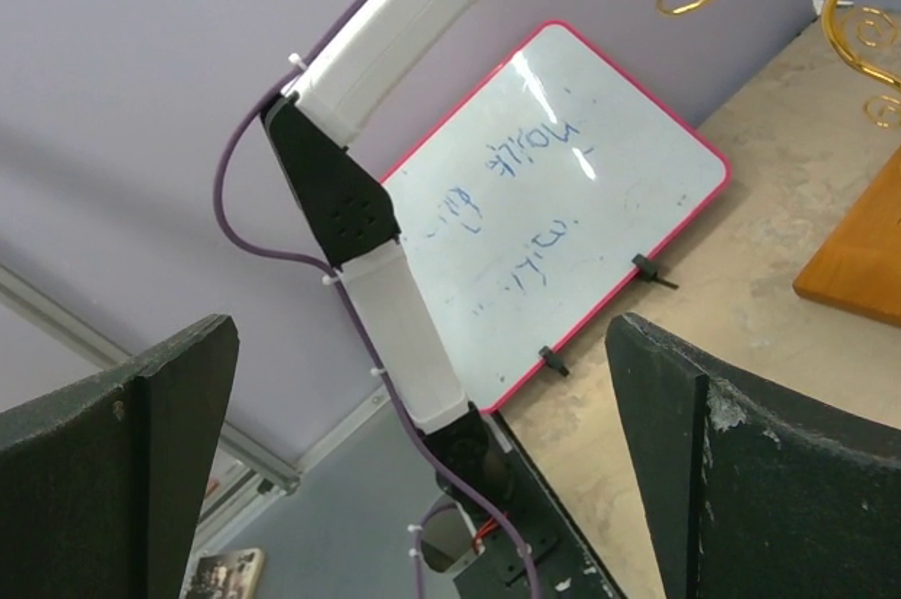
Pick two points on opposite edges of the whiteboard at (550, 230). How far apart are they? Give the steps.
Actual size ≈ 29.4 cm
Endpoints: (443, 119), (612, 294)
Size in pixels = √((612 - 443)² + (294 - 119)²) = 243 px
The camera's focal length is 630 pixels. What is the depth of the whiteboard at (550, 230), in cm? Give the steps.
Depth = focal length × actual size / size in pixels = 630 × 29.4 / 243 = 76.2 cm
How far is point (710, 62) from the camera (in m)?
0.897
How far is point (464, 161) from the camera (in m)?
0.772
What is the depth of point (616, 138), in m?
0.750
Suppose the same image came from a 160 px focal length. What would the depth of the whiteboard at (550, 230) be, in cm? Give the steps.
Depth = focal length × actual size / size in pixels = 160 × 29.4 / 243 = 19.4 cm
